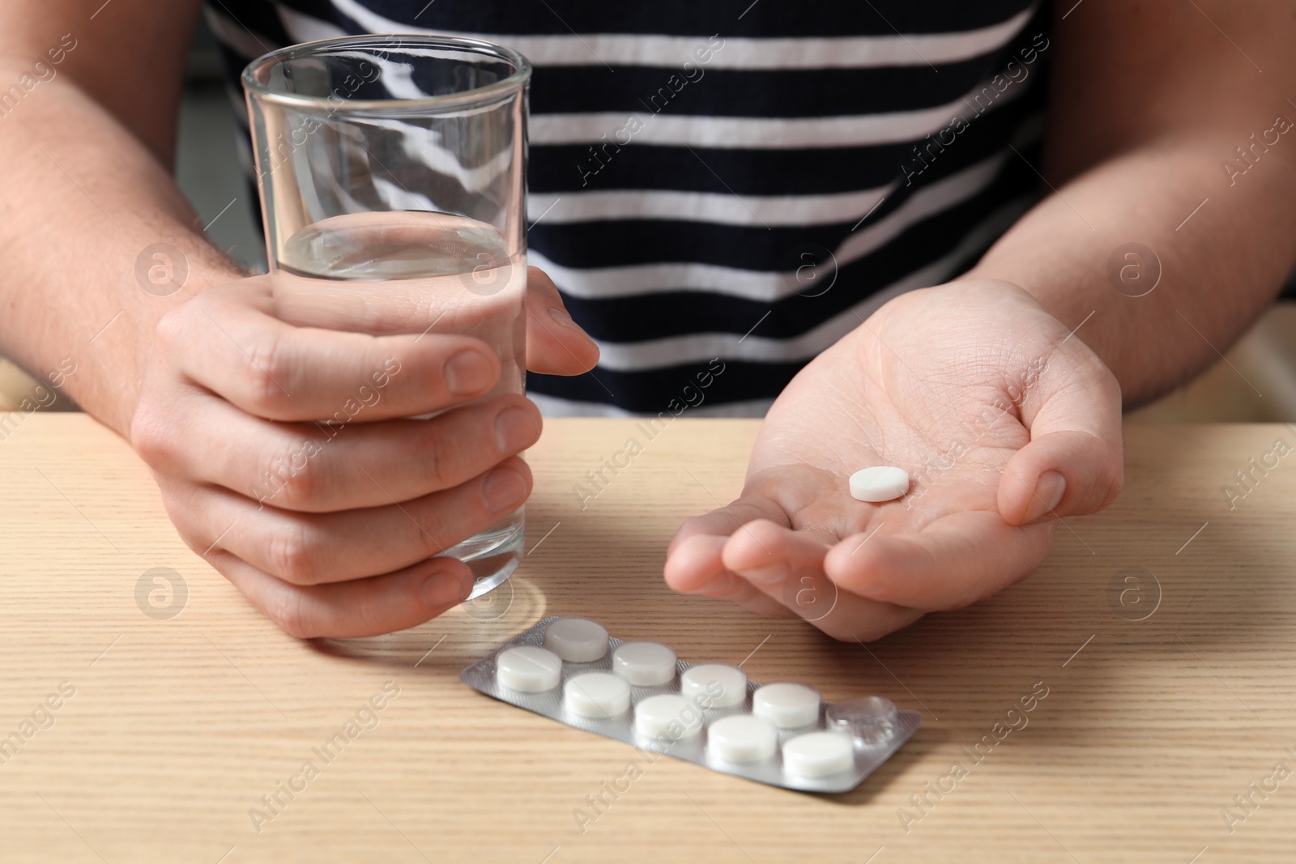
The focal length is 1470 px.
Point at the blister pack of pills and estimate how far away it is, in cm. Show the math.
Location: (692, 706)
Endpoints: (475, 663), (891, 753)
Size in the image = √((891 − 475)² + (753 − 663)²) = 426 px
True size ≈ 10.0 cm
Distance = focal length × true size / size in the image = 1470 × 10.0 / 426 = 34.5 cm
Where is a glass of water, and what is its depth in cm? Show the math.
Location: (406, 194)
Endpoints: (343, 39), (518, 559)
Size in the image = √((518 − 343)² + (559 − 39)²) = 549 px
True size ≈ 13.2 cm
Distance = focal length × true size / size in the image = 1470 × 13.2 / 549 = 35.3 cm
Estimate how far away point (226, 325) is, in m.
0.362
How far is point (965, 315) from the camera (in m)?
0.445
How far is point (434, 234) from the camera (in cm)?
35.7
